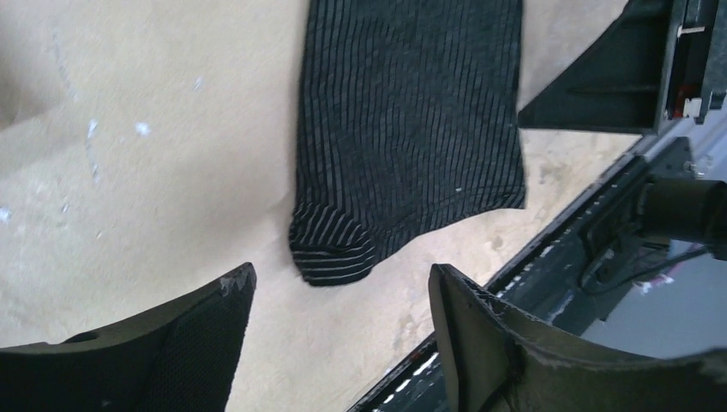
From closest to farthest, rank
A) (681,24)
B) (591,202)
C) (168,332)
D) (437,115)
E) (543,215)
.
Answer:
1. (168,332)
2. (681,24)
3. (437,115)
4. (543,215)
5. (591,202)

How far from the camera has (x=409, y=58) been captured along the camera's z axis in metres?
0.25

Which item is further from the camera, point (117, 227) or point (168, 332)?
point (117, 227)

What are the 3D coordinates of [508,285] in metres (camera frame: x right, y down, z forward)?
(0.125, 0.068, 0.328)

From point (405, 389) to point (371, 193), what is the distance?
16.1 centimetres

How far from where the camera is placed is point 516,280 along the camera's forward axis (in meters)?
0.33

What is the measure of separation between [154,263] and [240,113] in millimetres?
95

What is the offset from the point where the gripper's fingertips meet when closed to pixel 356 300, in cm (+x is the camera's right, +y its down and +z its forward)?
(-0.1, 4.0, 11.4)

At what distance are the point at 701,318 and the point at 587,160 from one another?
1.122ft

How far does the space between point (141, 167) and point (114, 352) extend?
155mm

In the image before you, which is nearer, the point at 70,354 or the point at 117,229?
the point at 70,354

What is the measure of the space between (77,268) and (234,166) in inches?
3.67

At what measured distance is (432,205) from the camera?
0.892 ft

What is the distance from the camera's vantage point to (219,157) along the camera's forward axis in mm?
208

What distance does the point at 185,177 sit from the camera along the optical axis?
0.20 metres

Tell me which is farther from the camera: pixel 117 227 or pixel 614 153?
pixel 614 153

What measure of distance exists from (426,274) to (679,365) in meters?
0.25

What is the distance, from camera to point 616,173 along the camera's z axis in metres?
0.39

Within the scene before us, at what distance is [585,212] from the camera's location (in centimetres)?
36.7

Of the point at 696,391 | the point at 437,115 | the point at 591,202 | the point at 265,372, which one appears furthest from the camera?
the point at 591,202

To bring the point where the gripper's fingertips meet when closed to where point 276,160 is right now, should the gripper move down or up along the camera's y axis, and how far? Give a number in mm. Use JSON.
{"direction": "up", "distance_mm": 54}

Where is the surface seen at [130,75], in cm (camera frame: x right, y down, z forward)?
(-12.1, -6.8, 18.4)

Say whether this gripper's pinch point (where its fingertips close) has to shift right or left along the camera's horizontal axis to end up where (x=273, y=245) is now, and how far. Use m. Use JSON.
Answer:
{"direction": "left", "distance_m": 0.052}

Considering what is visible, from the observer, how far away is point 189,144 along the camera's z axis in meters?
0.20

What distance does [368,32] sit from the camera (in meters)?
0.23

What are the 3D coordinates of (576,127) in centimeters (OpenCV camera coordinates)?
(12.9, -5.1, 22.8)

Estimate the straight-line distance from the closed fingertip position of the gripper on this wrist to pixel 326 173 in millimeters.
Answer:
94
